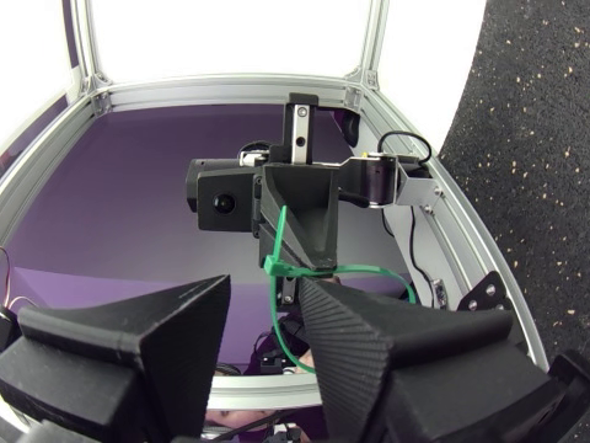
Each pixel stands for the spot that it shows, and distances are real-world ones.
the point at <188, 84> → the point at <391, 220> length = 59.1 cm
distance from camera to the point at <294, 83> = 63.6 cm
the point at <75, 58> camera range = 45.9 cm
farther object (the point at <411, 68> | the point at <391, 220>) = The point at <391, 220>
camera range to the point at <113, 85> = 56.1 cm
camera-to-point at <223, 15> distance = 51.6 cm
